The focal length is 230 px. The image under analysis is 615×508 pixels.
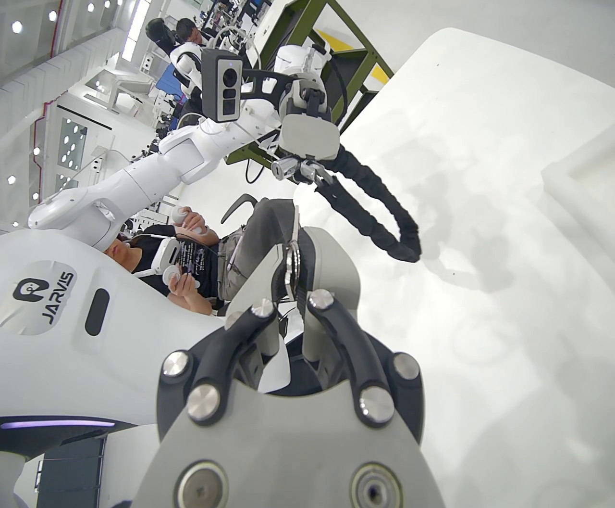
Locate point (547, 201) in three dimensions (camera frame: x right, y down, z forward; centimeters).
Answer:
(35.0, -6.3, 29.4)

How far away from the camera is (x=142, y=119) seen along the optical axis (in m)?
4.87

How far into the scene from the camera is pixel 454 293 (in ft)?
1.17

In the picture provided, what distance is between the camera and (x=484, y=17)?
1.03 m

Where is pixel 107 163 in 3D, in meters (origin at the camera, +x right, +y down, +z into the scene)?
(-4.278, -1.845, 4.904)

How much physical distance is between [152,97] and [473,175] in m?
6.36

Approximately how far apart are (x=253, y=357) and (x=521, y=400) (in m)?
0.38

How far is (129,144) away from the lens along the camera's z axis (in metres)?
4.90

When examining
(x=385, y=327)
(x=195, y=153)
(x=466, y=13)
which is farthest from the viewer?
(x=466, y=13)

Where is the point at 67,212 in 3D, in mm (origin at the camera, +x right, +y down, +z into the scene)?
(-417, -61, 388)

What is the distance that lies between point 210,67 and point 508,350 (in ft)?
1.63

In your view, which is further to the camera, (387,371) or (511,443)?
(511,443)

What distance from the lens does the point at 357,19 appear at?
74.56 inches

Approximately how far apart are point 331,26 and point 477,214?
2.74m

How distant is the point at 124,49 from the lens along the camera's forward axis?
4434mm

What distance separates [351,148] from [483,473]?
0.69 metres

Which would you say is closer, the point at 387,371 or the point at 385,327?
the point at 387,371

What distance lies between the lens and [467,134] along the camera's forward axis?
0.41m

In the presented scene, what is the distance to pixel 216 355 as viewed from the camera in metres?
0.07

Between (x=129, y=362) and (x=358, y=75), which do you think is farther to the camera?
(x=358, y=75)

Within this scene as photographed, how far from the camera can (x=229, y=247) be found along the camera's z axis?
1019 millimetres

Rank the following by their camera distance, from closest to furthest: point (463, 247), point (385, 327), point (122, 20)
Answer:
point (463, 247) → point (385, 327) → point (122, 20)
